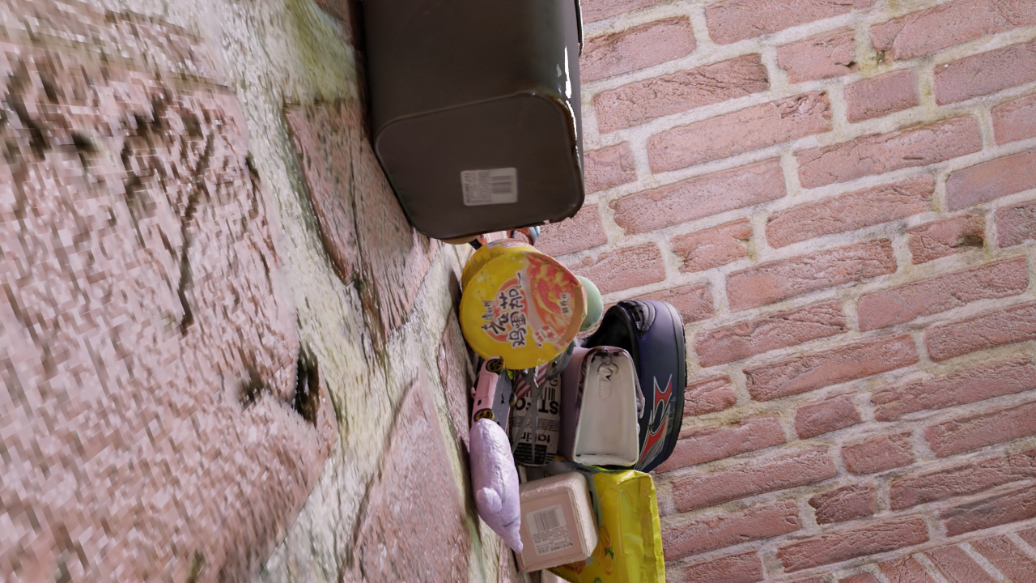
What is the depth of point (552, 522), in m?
0.772
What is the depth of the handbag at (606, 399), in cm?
96.7
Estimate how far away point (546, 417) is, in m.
0.929
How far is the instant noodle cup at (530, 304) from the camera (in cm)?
85.2
